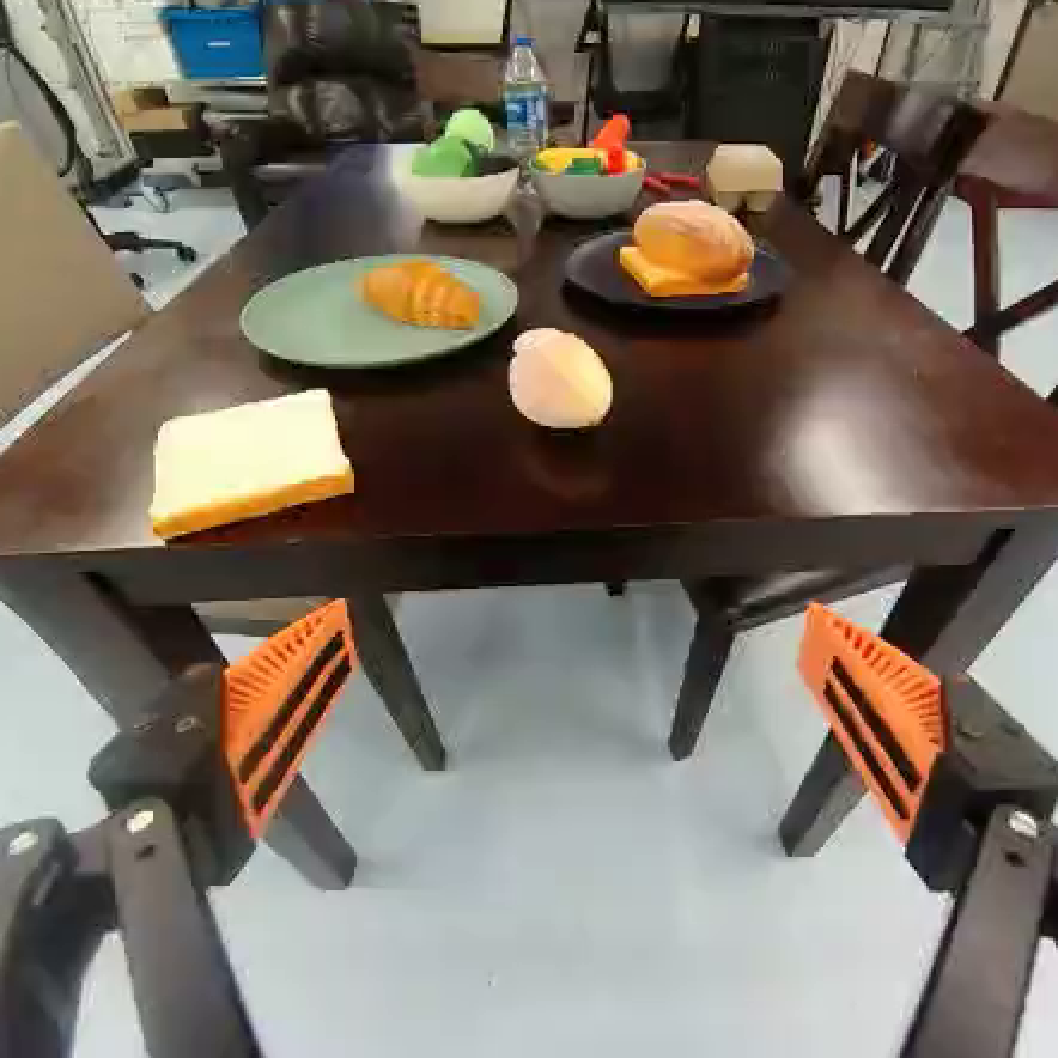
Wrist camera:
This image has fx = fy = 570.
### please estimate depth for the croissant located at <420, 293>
51.9 cm

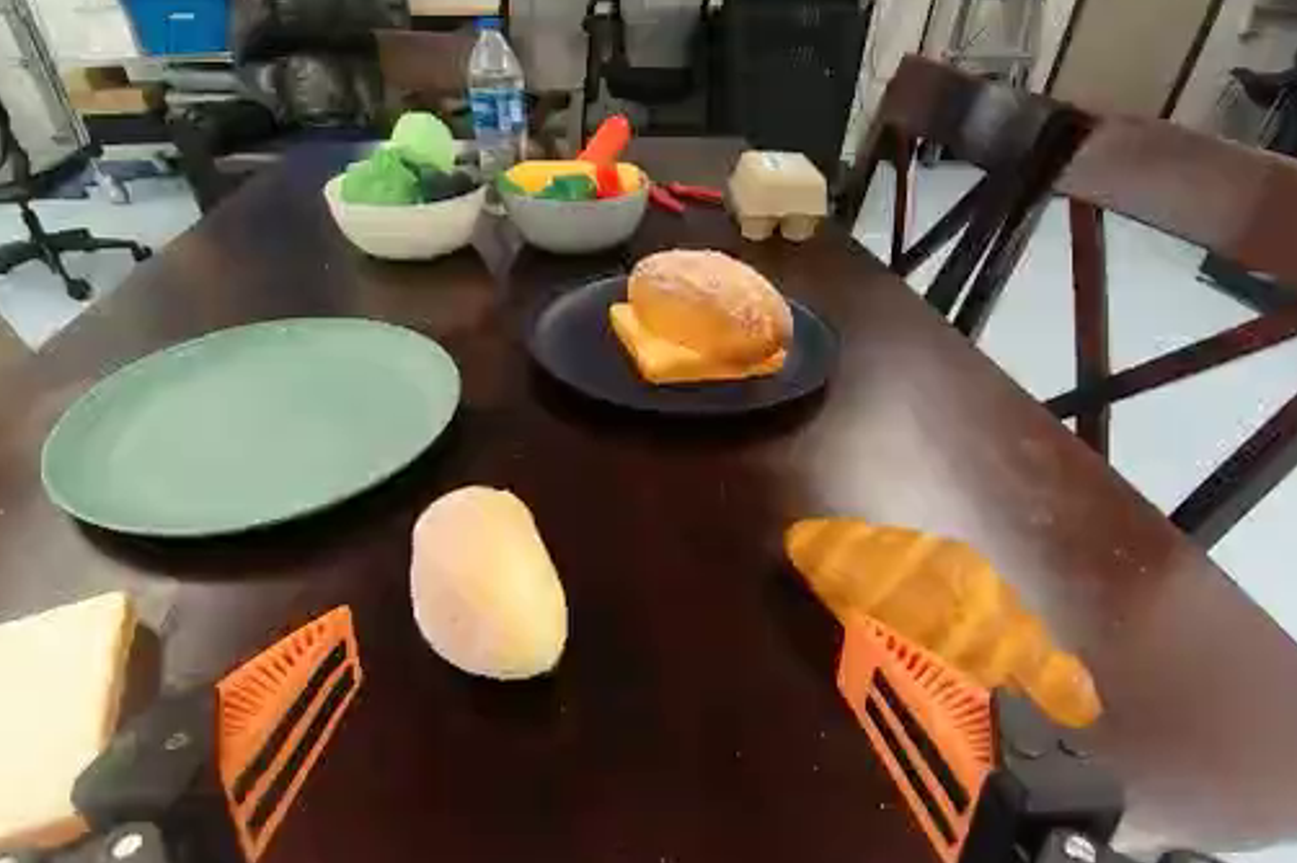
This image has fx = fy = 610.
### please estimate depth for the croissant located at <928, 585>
26.2 cm

